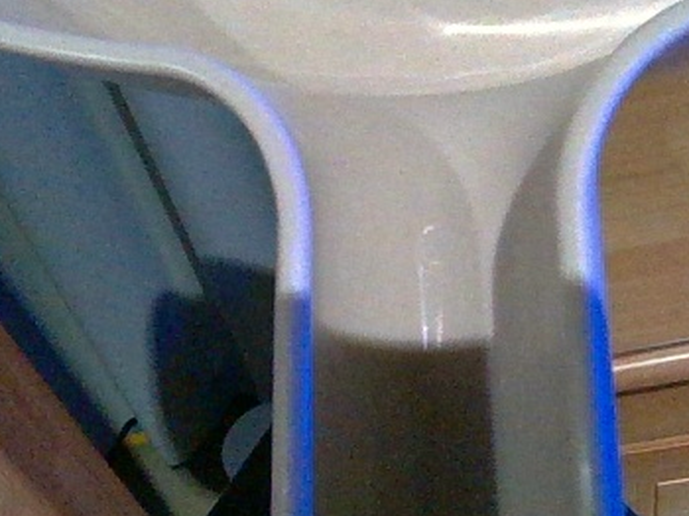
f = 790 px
Pixel (286, 225) appears at a camera distance of 7.1 cm.
The real-world distance between pixel (119, 235) and pixel (538, 300) is approximately 79.9 cm.
Pixel (666, 44) and pixel (103, 245) sit about 80.1 cm from each other.
The distance from the camera to pixel (103, 245) is 82.1 cm.
